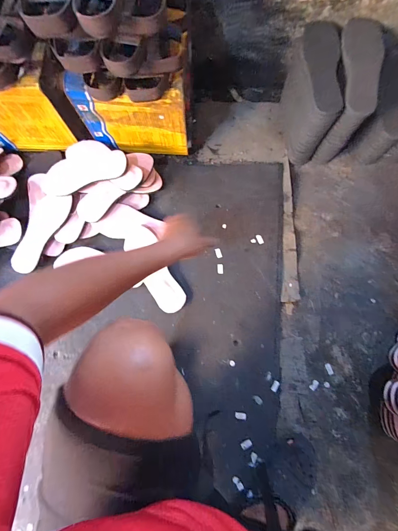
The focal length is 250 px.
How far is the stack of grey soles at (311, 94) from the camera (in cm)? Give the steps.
Opposite edges: (306, 24), (312, 156)
Actual size ≈ 36.1 cm
Size in the image = √((312 - 306)² + (156 - 24)²) = 132 px
Depth = focal length · actual size / size in the image = 250 · 36.1 / 132 = 68.4 cm
